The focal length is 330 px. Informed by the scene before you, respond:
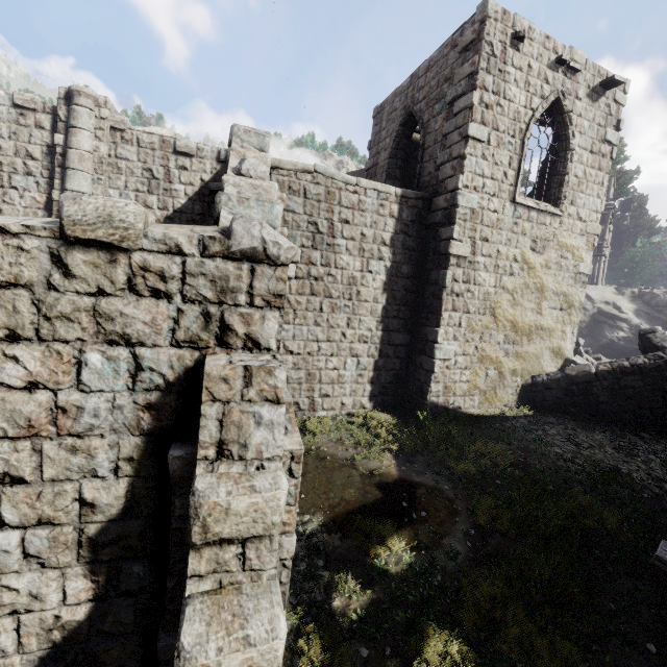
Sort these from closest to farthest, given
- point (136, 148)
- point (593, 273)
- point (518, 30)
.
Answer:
point (518, 30)
point (136, 148)
point (593, 273)

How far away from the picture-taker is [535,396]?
10.9m

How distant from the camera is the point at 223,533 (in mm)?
2799

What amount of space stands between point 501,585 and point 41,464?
20.0ft

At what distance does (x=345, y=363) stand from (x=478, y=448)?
4.17m

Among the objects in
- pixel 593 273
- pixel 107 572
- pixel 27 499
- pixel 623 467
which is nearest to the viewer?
pixel 27 499

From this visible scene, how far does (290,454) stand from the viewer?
143 inches

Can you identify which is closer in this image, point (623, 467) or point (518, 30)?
point (623, 467)

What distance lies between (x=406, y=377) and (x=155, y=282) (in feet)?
28.1

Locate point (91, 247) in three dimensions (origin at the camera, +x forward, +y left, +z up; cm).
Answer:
(311, 226, 80)

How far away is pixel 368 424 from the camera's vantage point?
30.8 ft

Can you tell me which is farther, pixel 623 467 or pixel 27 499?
pixel 623 467

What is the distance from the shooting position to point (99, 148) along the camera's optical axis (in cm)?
1045

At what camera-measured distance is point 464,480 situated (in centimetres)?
747

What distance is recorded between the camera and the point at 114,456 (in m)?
3.44

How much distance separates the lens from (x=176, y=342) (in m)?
3.44

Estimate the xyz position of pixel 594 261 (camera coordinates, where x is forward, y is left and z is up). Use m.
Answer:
(27.22, -21.31, 5.91)

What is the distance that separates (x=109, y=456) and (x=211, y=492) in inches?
57.0

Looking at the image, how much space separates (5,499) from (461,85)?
1206 cm

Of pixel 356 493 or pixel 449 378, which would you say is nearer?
pixel 356 493

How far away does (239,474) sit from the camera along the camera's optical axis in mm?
3020

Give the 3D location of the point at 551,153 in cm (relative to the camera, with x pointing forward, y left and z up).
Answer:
(1241, -812, 669)

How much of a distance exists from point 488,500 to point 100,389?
7.01m
